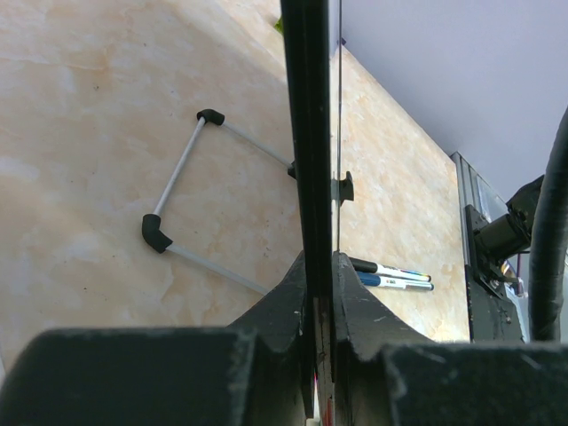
What's the range from the camera to point column 84, row 102, in centimeters?
around 27 cm
From the camera, how far is point column 343, row 130, in centimeters?
around 52 cm
Identify whichever of point column 81, row 87 and point column 180, row 325 lies farther from the camera.
point column 81, row 87
distance camera point column 198, row 197
I need it in centimeters.
around 28 cm
How far from the camera would you say point column 138, row 161 is, in centimeters?
around 27 cm
